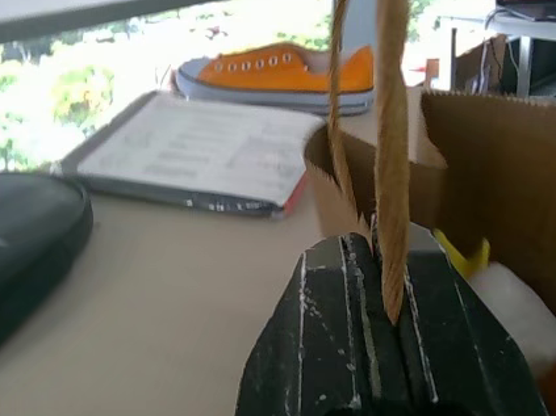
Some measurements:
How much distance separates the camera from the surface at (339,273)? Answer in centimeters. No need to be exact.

7

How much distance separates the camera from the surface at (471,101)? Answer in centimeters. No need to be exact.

24

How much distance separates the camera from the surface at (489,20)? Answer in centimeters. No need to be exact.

133

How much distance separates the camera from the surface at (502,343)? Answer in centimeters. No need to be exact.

6

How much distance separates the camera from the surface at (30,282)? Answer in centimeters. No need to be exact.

34

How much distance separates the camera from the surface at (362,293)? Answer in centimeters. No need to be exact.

7

